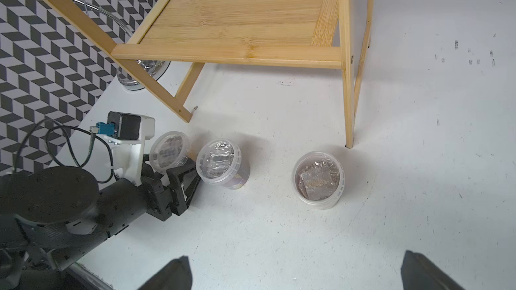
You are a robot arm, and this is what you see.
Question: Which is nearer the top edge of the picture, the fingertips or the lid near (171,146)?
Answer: the lid near (171,146)

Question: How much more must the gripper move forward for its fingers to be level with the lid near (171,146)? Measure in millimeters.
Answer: 253 mm

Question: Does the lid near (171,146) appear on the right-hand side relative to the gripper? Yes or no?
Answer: no

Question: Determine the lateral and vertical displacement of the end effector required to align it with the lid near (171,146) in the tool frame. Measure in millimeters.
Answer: left by 184 mm and down by 84 mm

